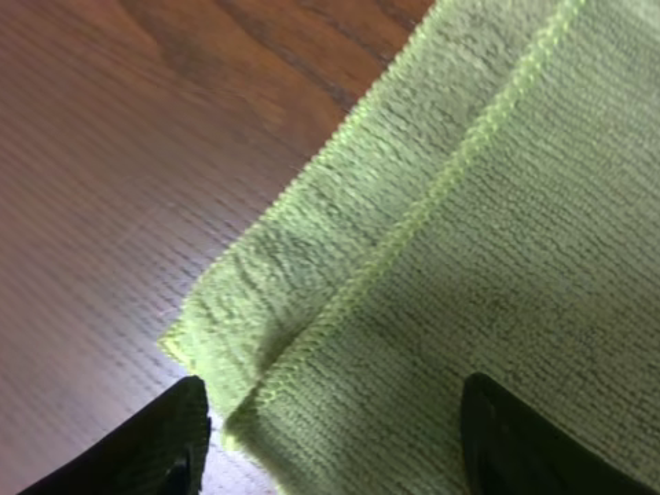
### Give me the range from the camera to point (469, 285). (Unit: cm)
11.3 centimeters

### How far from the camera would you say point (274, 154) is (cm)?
12.5 centimeters

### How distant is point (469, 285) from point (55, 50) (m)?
0.146 meters

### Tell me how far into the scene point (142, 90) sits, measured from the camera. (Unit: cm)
13.4 centimeters

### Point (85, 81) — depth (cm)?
13.9 centimeters

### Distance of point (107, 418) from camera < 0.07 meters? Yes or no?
no

